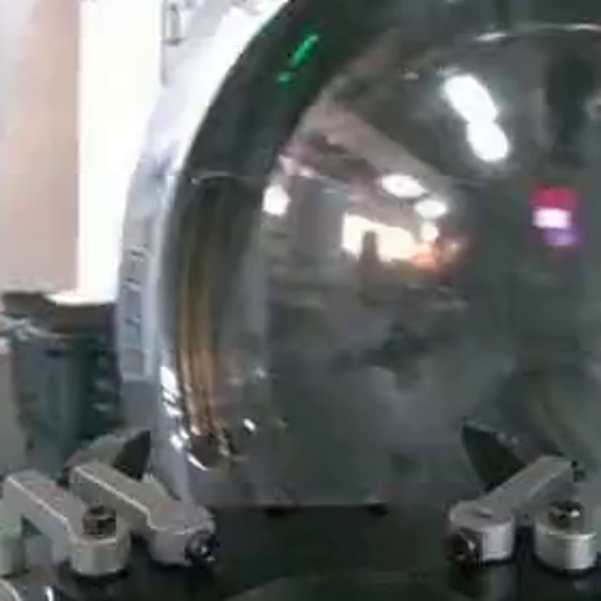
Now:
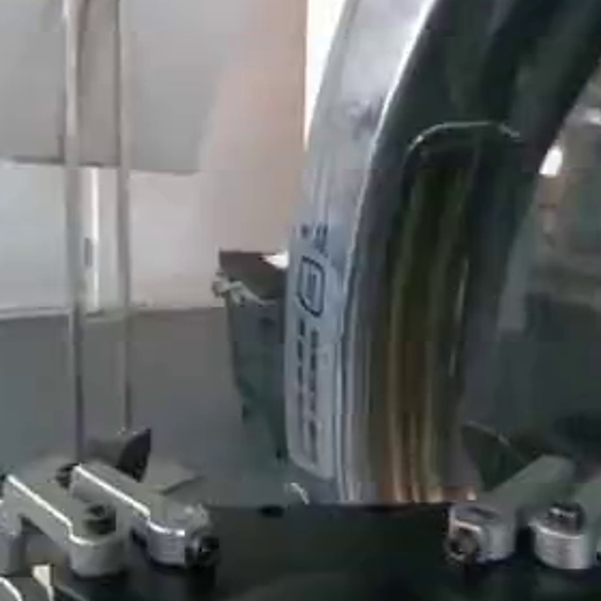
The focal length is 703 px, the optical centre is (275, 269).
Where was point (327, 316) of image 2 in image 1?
[151, 279]
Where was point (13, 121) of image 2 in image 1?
out of view
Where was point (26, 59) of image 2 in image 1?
out of view
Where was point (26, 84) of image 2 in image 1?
out of view
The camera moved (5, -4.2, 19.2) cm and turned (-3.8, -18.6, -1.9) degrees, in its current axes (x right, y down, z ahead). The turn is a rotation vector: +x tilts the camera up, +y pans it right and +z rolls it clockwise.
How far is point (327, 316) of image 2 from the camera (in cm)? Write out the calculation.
Match in image 1: (151, 279)
Lens distortion: small
With the camera's turn undone = (151, 279) rotated by (3.8, 18.6, 1.9) degrees = (382, 232)
Disparity in y = 232 − 316 = -84 px
Pixels from centre = 232 − 269 = -37 px
Depth = (focal length × move down − pixels from centre × move ahead) ÷ disparity = (703 × (-4.2) − (-37) × 19.2) ÷ (-84) = (-2952.6 − (-710.4)) ÷ (-84) = -2242.2 ÷ (-84) = 26.7 cm
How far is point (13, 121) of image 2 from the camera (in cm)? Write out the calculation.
Match in image 1: out of view, so can't triangulate
Depth by eye ≈ 137.6 cm
